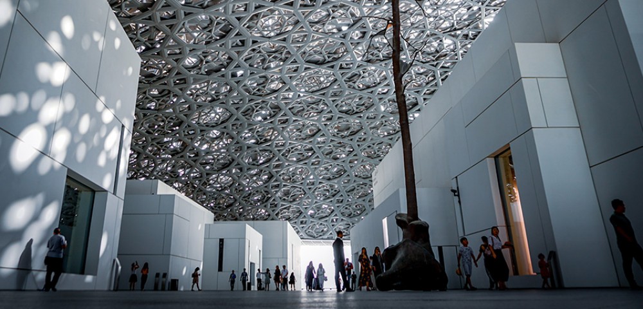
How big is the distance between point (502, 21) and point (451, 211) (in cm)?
654

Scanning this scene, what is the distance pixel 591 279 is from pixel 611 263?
49 cm

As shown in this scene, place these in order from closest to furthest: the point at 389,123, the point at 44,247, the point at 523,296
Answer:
the point at 523,296, the point at 44,247, the point at 389,123

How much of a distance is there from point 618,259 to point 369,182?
42.0 meters

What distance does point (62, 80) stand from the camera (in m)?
8.90

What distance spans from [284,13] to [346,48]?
5804mm

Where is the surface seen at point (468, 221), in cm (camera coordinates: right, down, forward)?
(433, 198, 1203)

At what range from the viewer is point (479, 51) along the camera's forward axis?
13477 millimetres

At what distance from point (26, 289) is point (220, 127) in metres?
30.7

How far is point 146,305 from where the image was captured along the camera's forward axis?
7.21ft

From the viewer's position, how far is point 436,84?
1298 inches

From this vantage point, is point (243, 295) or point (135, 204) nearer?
point (243, 295)

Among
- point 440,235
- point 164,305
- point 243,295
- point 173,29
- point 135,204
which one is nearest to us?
point 164,305

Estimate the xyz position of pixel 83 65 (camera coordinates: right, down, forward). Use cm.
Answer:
(-578, -217, 994)

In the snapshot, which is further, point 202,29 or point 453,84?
point 202,29

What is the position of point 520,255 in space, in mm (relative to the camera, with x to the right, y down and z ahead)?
(4677, 2380, 9602)

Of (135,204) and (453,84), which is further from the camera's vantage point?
(135,204)

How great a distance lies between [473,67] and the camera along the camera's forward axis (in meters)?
13.8

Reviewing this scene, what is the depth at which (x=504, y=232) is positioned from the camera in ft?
33.6

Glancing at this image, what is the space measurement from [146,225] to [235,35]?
44.2 ft

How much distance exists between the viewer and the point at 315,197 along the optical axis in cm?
5162

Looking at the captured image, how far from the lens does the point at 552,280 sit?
793 cm

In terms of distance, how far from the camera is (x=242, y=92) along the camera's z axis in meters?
33.1
